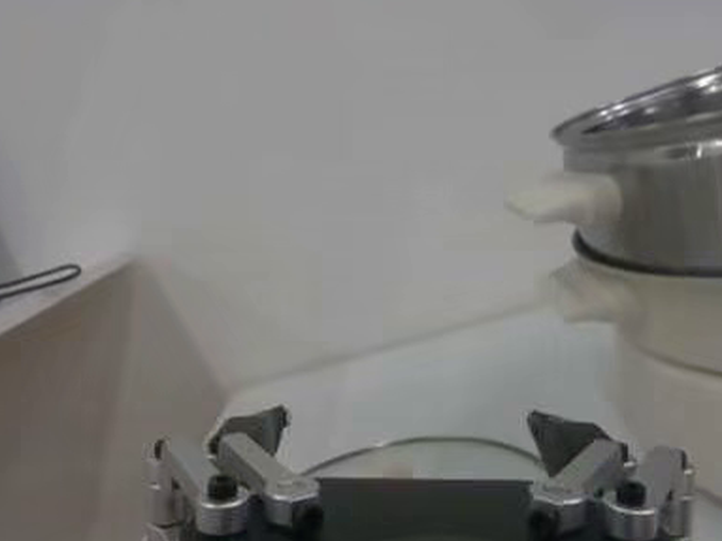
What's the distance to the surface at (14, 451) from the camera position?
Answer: About 85.2 cm.
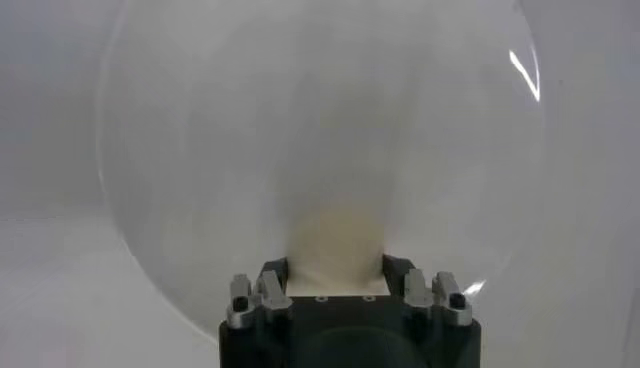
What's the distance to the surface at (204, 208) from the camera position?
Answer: About 22.0 cm.
